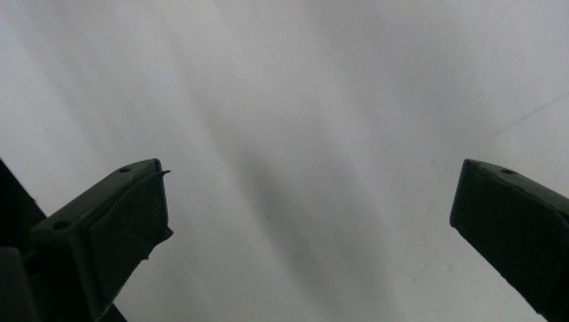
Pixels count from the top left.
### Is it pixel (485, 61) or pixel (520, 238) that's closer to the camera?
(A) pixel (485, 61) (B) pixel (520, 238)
B

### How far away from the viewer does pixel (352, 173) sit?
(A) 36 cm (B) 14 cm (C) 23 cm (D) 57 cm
B

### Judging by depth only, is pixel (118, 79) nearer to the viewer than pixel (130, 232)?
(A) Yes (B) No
B

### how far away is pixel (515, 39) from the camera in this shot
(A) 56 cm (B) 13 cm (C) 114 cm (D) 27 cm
B

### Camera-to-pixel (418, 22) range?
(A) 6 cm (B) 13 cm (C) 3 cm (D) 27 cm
B

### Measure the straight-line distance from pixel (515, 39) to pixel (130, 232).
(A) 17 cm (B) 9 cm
A

